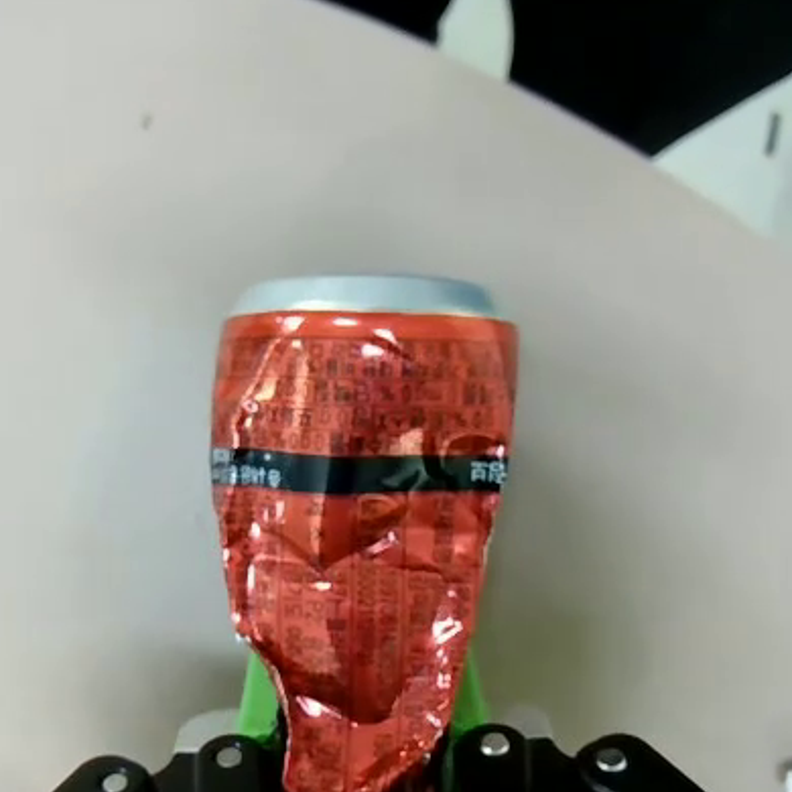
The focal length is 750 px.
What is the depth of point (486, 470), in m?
0.106
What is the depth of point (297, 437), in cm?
10.6
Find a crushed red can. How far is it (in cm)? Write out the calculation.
Location: (362, 399)
Opposite edges: (228, 586), (476, 601)
Apparent size = √((476 - 228)² + (601 - 586)²) = 248 px
Actual size ≈ 3.7 cm
Distance = focal length · actual size / apparent size = 750 · 3.7 / 248 = 11.2 cm
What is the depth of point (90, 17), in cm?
15.5
